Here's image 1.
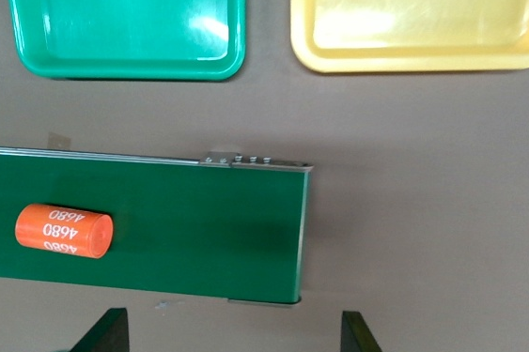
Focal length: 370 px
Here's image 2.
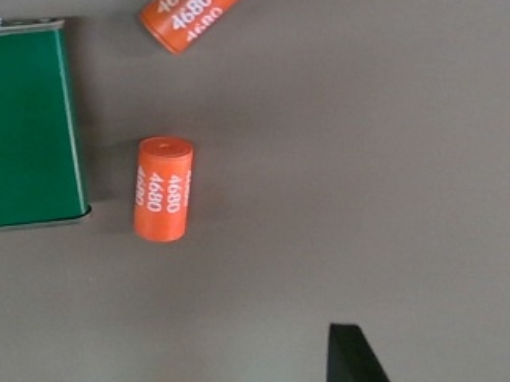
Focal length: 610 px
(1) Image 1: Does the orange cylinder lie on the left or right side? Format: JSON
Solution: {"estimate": "left"}
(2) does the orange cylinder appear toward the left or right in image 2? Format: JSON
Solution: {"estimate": "left"}
